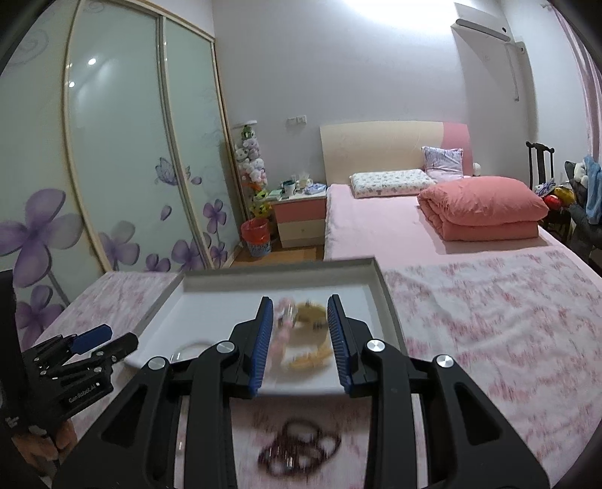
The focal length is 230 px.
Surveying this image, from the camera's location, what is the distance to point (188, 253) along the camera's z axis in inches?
57.30

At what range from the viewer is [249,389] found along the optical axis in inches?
2.42

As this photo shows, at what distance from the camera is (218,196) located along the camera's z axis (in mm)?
1868

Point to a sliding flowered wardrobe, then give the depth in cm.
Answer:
(113,169), 82.0 cm

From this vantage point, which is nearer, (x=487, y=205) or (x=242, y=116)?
(x=487, y=205)

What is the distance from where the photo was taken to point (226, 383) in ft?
0.198

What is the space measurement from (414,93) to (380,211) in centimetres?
131.3

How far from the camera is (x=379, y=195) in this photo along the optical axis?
159.9cm

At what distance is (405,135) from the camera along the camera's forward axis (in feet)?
5.732

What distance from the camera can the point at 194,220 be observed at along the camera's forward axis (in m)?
1.500

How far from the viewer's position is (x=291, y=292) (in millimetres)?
334

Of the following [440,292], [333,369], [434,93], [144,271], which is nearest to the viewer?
[333,369]

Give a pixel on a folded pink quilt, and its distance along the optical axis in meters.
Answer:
(482, 210), 0.809 meters

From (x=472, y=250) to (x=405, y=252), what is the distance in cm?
34.2

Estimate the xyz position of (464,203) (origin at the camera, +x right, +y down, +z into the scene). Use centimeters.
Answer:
(73.8, -18.5, 85.0)

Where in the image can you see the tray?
(210,300)

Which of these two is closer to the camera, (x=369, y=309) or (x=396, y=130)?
(x=369, y=309)

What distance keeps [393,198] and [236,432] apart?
1666 mm

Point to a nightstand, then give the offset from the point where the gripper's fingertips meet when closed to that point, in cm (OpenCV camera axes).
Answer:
(301, 218), offset (0.5, -25.3, 180.3)

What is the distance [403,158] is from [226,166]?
1618mm

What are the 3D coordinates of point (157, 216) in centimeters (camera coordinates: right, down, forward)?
(-84.2, -16.1, 116.8)
